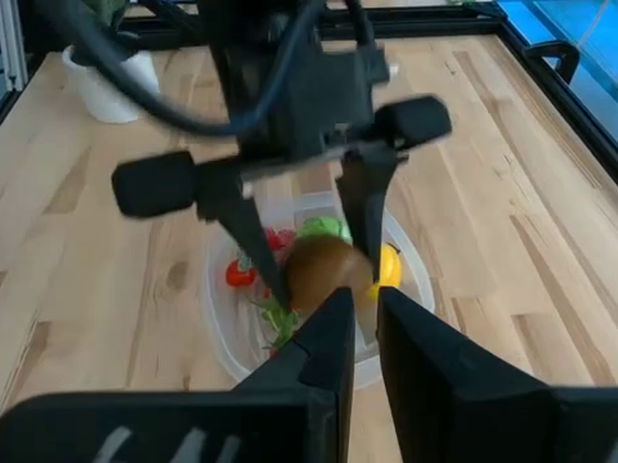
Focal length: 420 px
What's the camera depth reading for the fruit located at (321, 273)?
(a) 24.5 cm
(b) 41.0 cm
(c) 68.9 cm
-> a
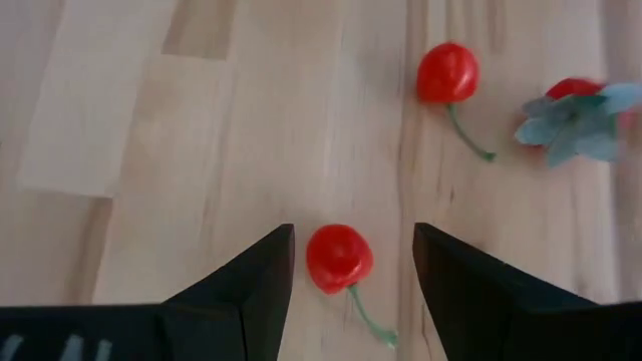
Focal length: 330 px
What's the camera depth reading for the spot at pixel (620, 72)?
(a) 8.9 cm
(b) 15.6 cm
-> b
